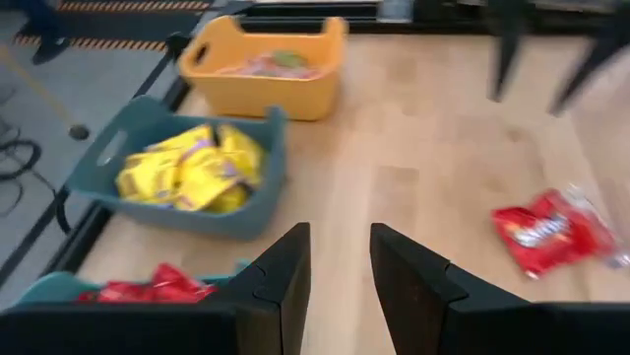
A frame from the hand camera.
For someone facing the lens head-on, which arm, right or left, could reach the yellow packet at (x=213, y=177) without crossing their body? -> right
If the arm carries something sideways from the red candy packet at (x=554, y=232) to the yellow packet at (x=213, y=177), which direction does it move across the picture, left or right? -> left
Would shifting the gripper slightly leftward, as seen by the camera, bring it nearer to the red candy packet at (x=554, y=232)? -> no
